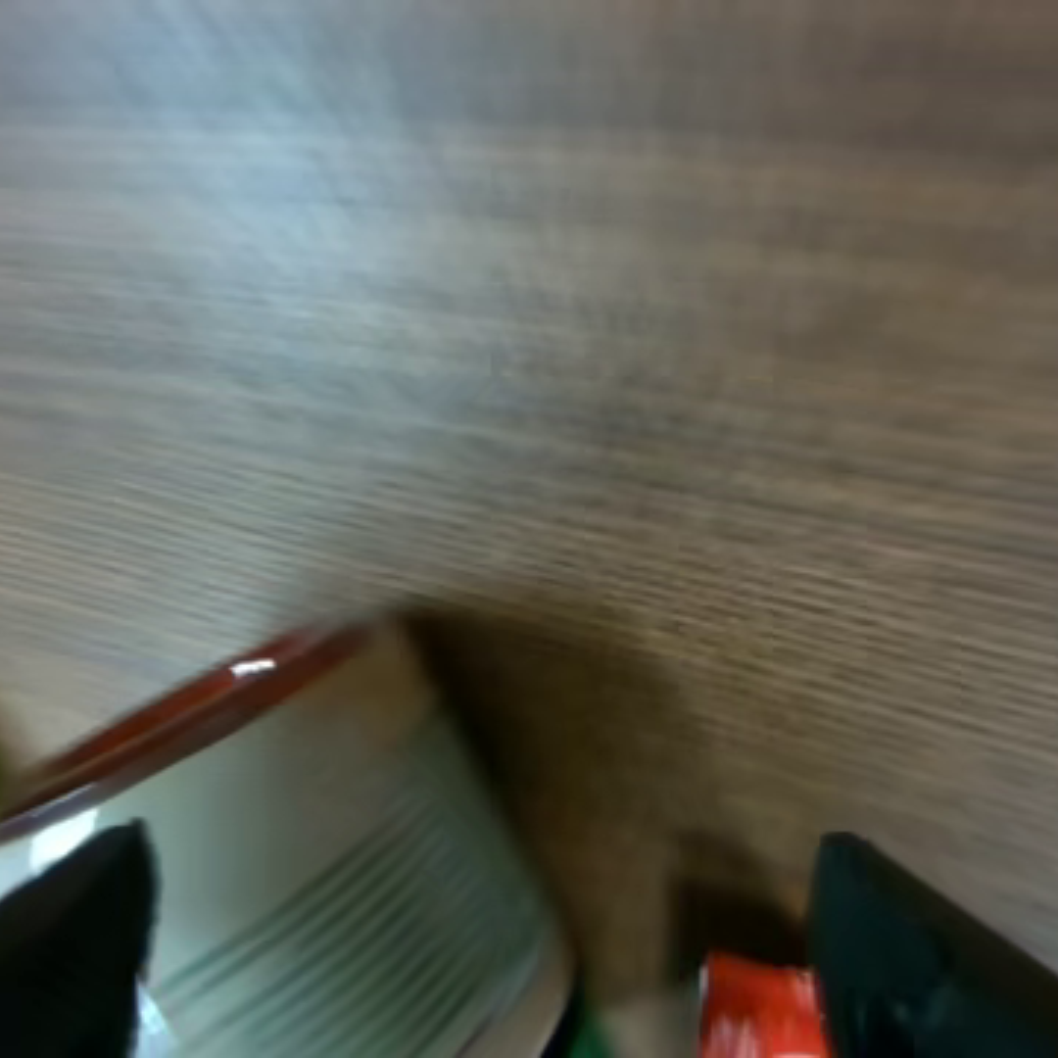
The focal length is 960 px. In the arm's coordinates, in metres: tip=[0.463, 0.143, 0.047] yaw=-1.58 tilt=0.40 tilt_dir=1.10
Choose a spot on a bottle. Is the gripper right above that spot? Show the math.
Bottle: at (345, 880)
Going straight down, the gripper lands at: (618, 664)
Error right in the picture ≈ -0.026 m
Error up in the picture ≈ -0.018 m
Picture right, in the arm's axes = (cos(yaw), sin(yaw)) = (cos(-1.58), sin(-1.58)) = (-0.009, -1.000)
Picture up, in the arm's axes = (-sin(yaw), cos(yaw)) = (1.000, -0.009)
Move = error right × picture right + error up × picture up = -0.026 × (-0.009, -1.000) + (-0.018) × (1.000, -0.009) = (-0.018, 0.026) m
Target = tip + move = (0.463, 0.143) + (-0.018, 0.026) = (0.445, 0.169) m
Distance to move = √((-0.018)² + 0.026²) = 0.032 m
Lined up (within 0.02 m)? 0.032 ≥ 0.02, so no
